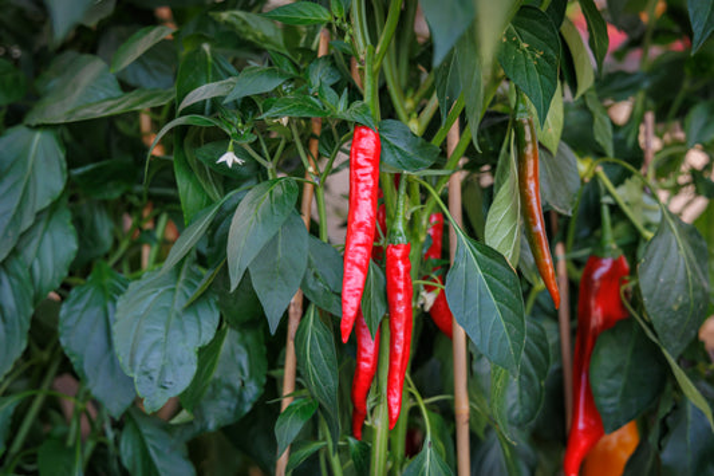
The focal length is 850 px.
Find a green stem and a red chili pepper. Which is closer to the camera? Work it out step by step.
Green stem: at (35, 405), depth ≈ 62.0 cm
Red chili pepper: at (359, 220), depth ≈ 43.0 cm
Compare the depths: 43.0 < 62.0
Closer to the camera: red chili pepper
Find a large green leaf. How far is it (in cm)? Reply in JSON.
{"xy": [97, 337], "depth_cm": 55.3}
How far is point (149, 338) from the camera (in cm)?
49.0
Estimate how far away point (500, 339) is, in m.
0.418
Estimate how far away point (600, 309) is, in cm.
58.9
